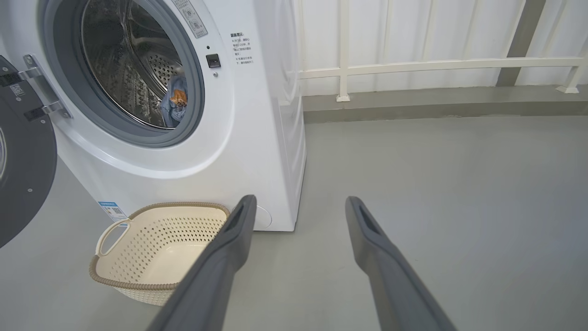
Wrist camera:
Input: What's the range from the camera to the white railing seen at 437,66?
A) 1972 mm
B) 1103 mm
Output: B)
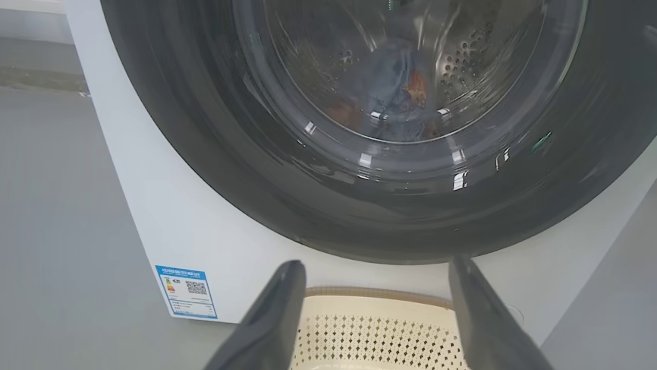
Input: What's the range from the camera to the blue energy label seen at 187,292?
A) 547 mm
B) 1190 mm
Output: A)
